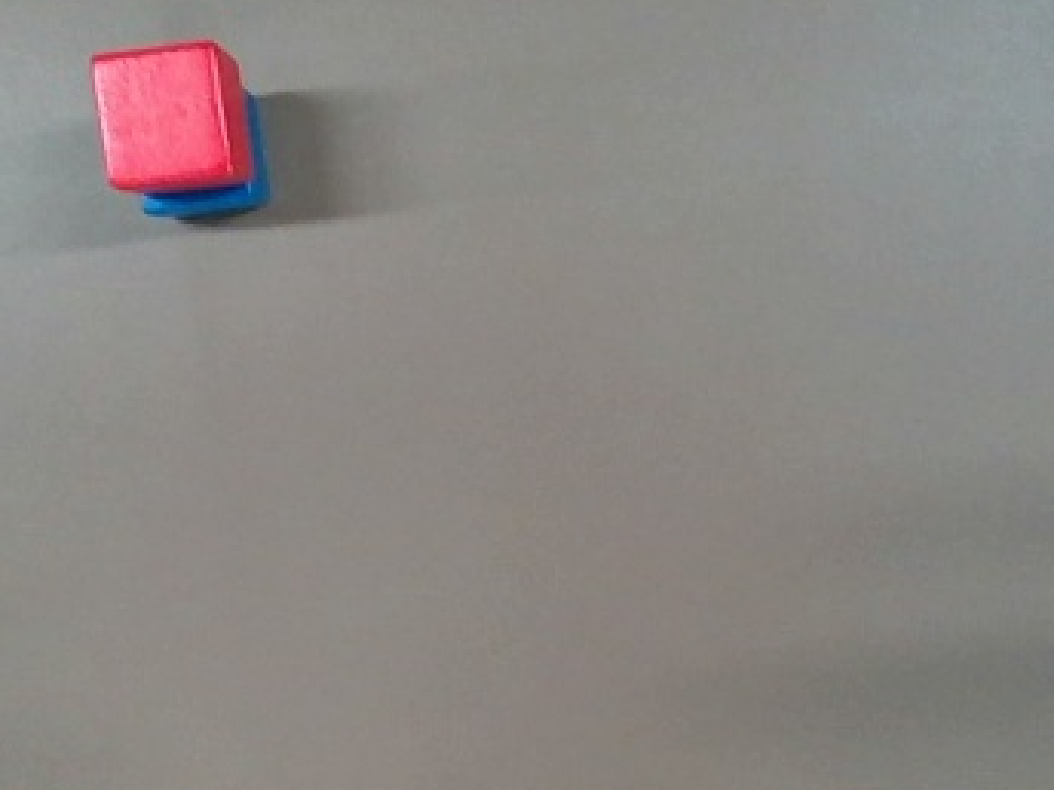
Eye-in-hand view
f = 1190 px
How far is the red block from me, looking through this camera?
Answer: 45.3 cm.
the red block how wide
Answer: 5.5 cm.
